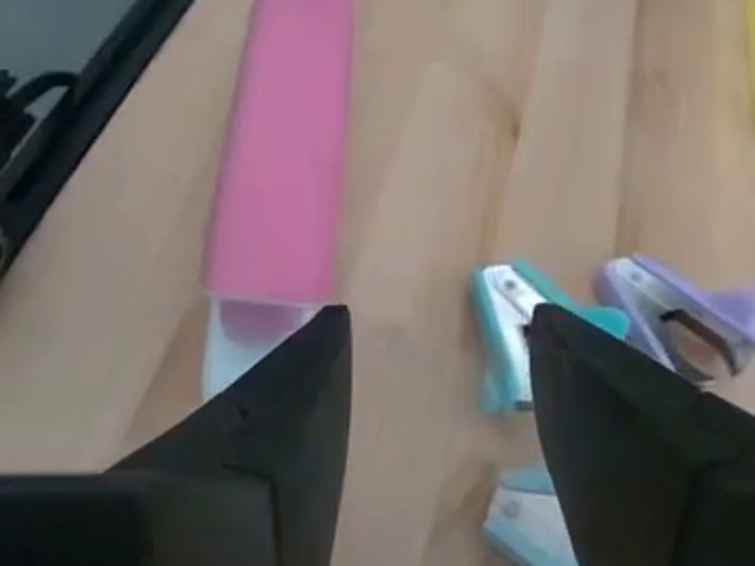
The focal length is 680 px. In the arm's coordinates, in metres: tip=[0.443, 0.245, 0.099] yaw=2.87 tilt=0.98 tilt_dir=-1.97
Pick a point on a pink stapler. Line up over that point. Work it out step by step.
Pink stapler: pixel (278, 129)
Where the gripper would land: (352, 491)
Gap right in the picture ≈ -0.031 m
Gap up in the picture ≈ 0.069 m
Picture right, in the arm's axes = (cos(yaw), sin(yaw)) = (cos(2.87), sin(2.87)) = (-0.963, 0.268)
Picture up, in the arm's axes = (-sin(yaw), cos(yaw)) = (-0.268, -0.963)
Move = gap right × picture right + gap up × picture up = -0.031 × (-0.963, 0.268) + 0.069 × (-0.268, -0.963) = (0.011, -0.075) m
Goal = tip + move = (0.443, 0.245) + (0.011, -0.075) = (0.454, 0.170) m
Distance to move = √(0.011² + (-0.075)²) = 0.076 m
Lined up before moving (within 0.02 m)? 0.076 ≥ 0.02, so no
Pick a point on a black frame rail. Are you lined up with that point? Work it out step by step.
Black frame rail: pixel (116, 66)
Where the gripper would land: (352, 491)
Gap right in the picture ≈ -0.097 m
Gap up in the picture ≈ 0.151 m
Picture right, in the arm's axes = (cos(yaw), sin(yaw)) = (cos(2.87), sin(2.87)) = (-0.963, 0.268)
Picture up, in the arm's axes = (-sin(yaw), cos(yaw)) = (-0.268, -0.963)
Move = gap right × picture right + gap up × picture up = -0.097 × (-0.963, 0.268) + 0.151 × (-0.268, -0.963) = (0.053, -0.171) m
Goal = tip + move = (0.443, 0.245) + (0.053, -0.171) = (0.496, 0.074) m
Distance to move = √(0.053² + (-0.171)²) = 0.179 m
Lined up (within 0.02 m)? 0.179 ≥ 0.02, so no
